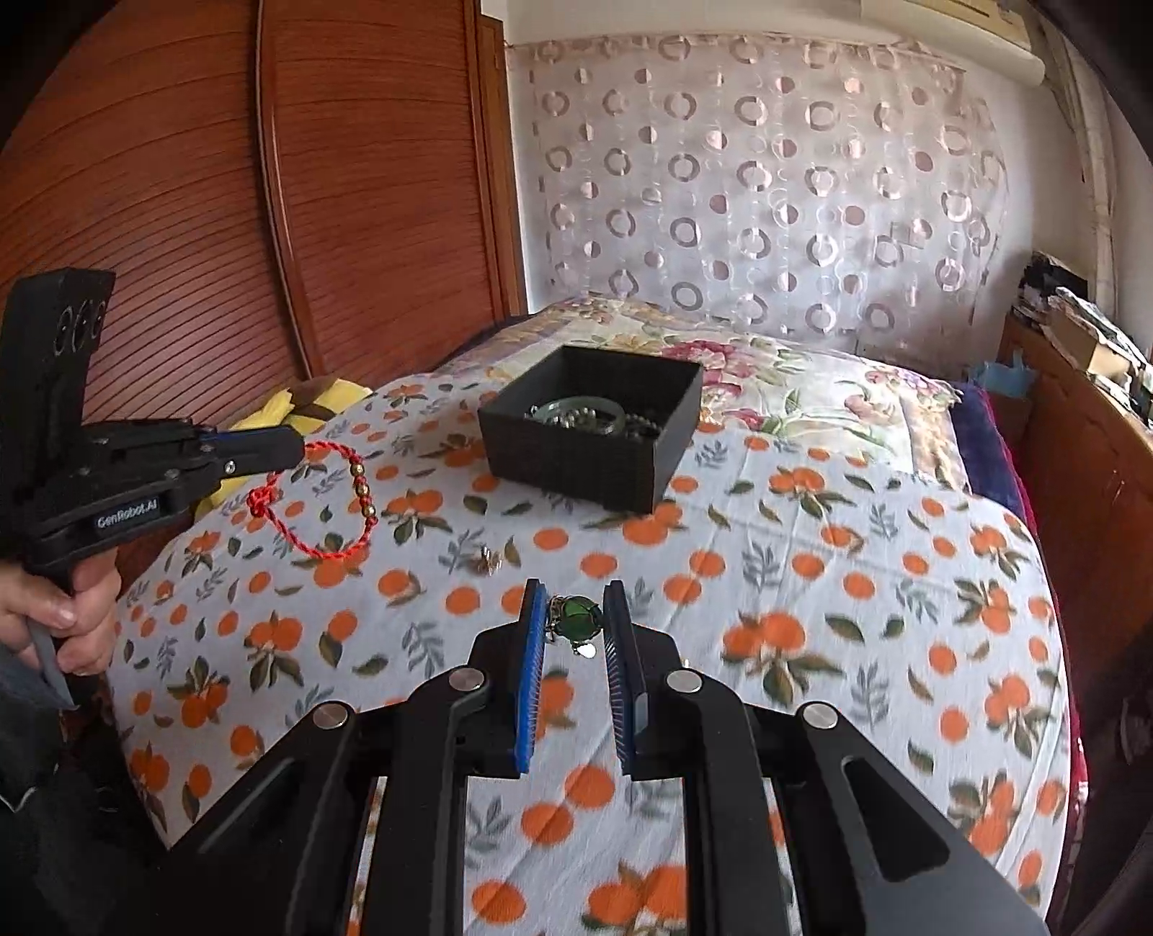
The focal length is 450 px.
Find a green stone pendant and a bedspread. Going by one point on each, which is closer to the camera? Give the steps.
Green stone pendant: pixel (576, 621), depth ~ 11.2 cm
Bedspread: pixel (829, 576), depth ~ 22.5 cm
Depths: 11.2 < 22.5
Answer: green stone pendant
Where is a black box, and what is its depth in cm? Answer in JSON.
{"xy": [591, 440], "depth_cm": 26.2}
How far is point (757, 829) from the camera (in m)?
0.043
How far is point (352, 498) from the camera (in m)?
0.320
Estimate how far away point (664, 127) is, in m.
1.486
